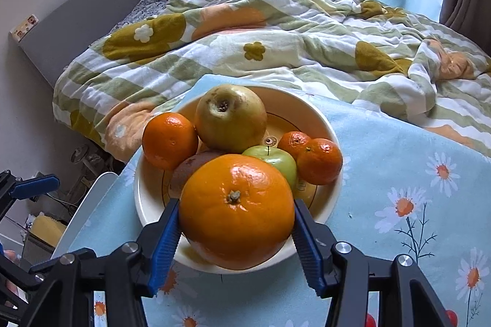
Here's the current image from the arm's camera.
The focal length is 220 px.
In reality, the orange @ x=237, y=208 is 5.4 cm wide.
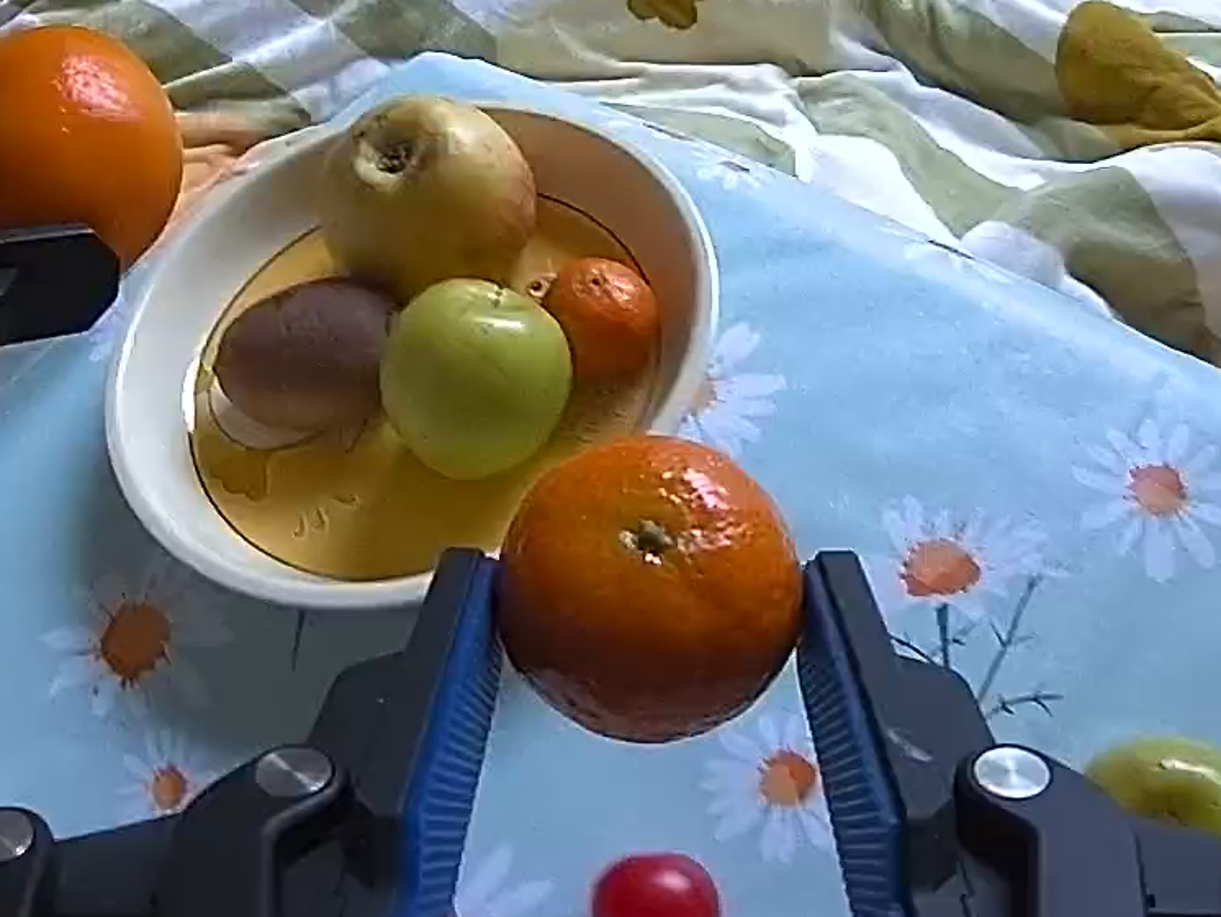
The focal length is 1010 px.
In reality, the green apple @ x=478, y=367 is 5.3 cm wide.
